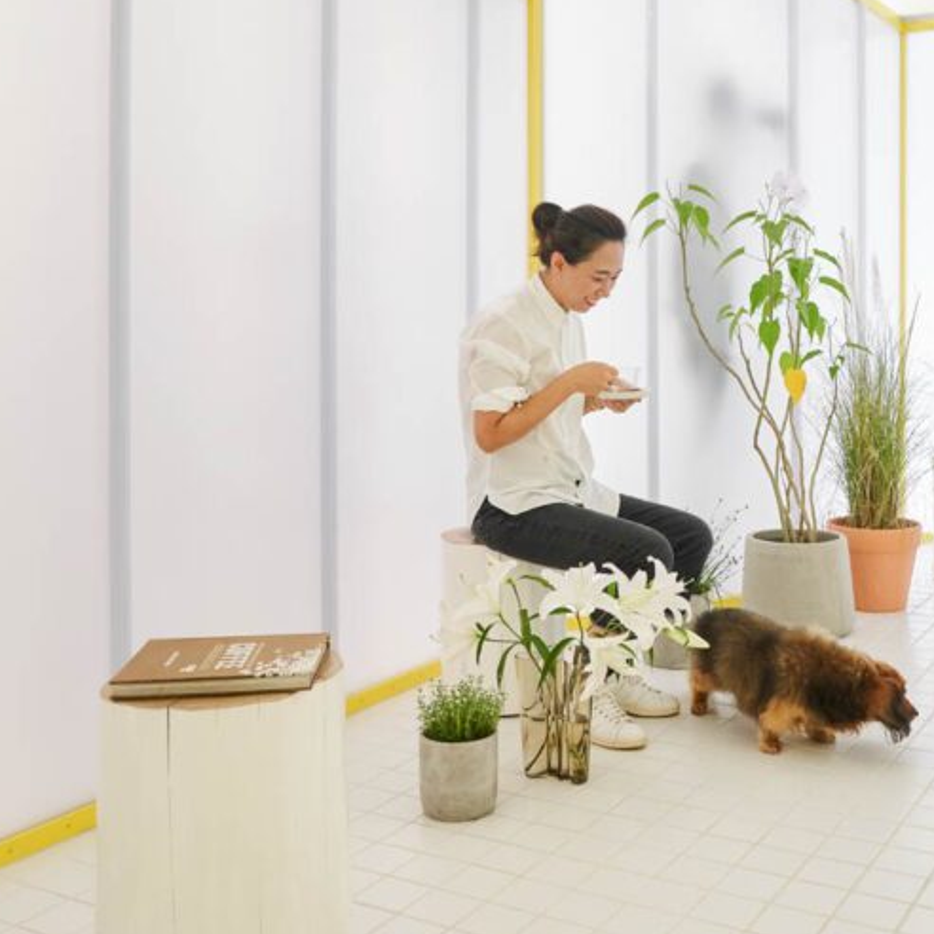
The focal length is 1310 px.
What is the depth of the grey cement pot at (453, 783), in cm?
269.3
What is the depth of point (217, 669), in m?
1.958
